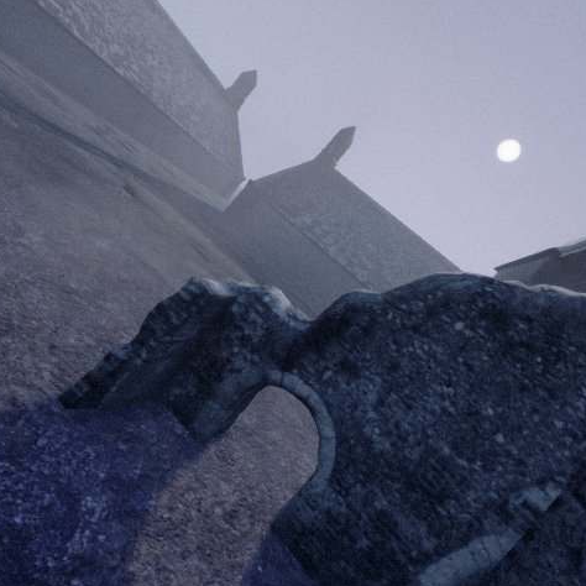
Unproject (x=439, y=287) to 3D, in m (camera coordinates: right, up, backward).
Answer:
(1.69, 0.07, -4.41)

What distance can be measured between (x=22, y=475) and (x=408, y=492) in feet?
11.7

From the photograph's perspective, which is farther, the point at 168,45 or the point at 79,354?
the point at 168,45

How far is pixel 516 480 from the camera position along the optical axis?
3979mm

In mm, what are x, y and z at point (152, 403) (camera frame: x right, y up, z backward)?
(-1711, -1352, -5120)

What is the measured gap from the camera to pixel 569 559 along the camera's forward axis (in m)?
3.23

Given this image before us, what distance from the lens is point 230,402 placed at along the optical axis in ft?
16.5

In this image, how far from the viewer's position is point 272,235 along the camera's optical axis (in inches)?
1179

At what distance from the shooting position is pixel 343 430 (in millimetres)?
4580

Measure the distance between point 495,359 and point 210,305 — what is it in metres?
3.18

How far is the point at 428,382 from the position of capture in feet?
14.3

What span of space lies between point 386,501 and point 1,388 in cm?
393

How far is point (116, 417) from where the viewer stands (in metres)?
4.50

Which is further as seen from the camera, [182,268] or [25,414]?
[182,268]

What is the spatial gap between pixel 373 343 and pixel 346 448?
1221mm

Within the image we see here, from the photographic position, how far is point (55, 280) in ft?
19.4

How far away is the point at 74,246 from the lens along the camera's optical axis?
23.9 ft

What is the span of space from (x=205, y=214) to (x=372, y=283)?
1255cm

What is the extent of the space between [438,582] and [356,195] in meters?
32.4

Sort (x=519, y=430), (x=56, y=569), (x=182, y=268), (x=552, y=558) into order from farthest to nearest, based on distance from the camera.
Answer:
1. (x=182, y=268)
2. (x=519, y=430)
3. (x=552, y=558)
4. (x=56, y=569)

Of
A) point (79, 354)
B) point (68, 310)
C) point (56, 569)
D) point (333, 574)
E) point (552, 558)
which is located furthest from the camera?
point (68, 310)

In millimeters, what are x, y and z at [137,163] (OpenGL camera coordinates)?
(-7866, 6683, -20612)

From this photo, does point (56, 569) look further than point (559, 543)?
No
